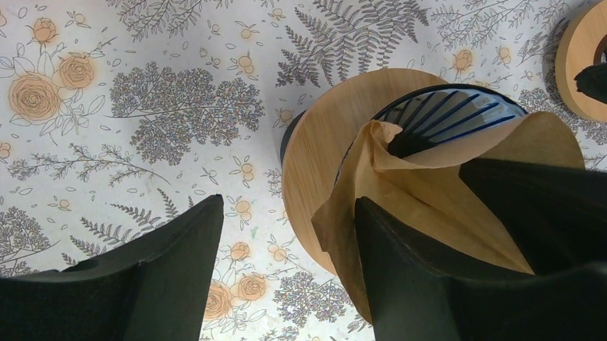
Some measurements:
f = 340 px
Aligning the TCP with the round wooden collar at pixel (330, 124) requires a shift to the right.
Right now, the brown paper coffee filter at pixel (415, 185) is 0.06 m from the gripper tips.
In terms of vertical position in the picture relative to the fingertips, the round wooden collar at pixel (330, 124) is further up.
